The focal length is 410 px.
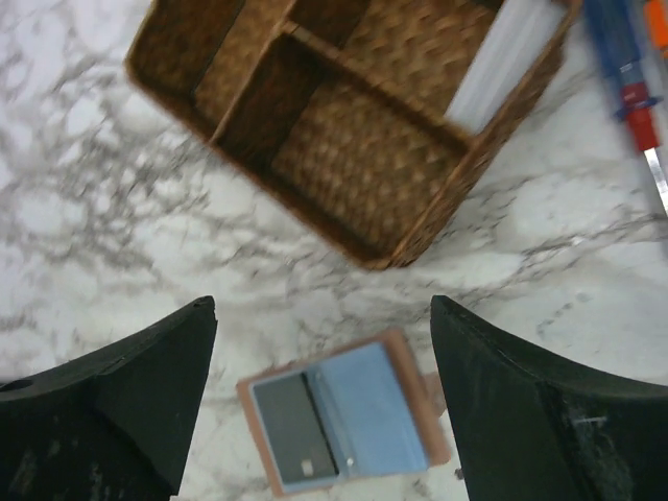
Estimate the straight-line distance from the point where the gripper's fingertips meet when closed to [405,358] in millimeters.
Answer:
177

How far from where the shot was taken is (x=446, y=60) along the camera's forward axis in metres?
0.30

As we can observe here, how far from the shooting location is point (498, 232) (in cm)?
29.1

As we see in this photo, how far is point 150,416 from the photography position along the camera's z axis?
0.10m

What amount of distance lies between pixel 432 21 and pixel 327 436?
331 mm

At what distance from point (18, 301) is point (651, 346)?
617 millimetres

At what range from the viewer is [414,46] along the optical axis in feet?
1.01

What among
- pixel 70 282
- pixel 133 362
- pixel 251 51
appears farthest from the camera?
pixel 70 282

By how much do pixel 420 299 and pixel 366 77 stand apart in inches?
6.35

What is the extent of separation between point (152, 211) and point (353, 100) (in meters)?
0.22

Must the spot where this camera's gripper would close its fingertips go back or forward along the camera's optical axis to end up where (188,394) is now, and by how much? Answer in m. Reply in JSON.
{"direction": "back", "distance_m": 0.026}

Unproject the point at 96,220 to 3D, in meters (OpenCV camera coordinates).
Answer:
(-0.255, -0.035, 0.431)

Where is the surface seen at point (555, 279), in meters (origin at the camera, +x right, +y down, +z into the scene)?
(0.149, 0.018, 0.278)

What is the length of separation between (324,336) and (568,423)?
285 mm

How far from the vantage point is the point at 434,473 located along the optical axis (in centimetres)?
30.8

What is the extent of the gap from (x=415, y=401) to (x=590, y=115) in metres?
0.23

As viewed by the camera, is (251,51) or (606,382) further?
(251,51)

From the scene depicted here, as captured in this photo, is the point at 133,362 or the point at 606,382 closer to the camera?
the point at 606,382

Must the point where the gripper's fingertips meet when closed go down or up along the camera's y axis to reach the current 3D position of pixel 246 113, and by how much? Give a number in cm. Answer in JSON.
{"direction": "up", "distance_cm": 11.9}

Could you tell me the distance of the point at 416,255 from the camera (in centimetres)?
29.7

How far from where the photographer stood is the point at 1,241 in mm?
487

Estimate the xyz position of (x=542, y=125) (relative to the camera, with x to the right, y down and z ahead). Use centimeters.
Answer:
(14.1, -8.8, 28.0)

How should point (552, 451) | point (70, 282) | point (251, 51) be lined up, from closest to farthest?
1. point (552, 451)
2. point (251, 51)
3. point (70, 282)

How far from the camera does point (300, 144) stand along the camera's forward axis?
0.34 meters

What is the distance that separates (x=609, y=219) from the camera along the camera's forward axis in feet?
0.87

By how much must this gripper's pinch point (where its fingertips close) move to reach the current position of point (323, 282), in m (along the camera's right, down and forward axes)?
(-0.006, 0.004, 0.189)

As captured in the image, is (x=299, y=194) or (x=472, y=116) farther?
(x=299, y=194)
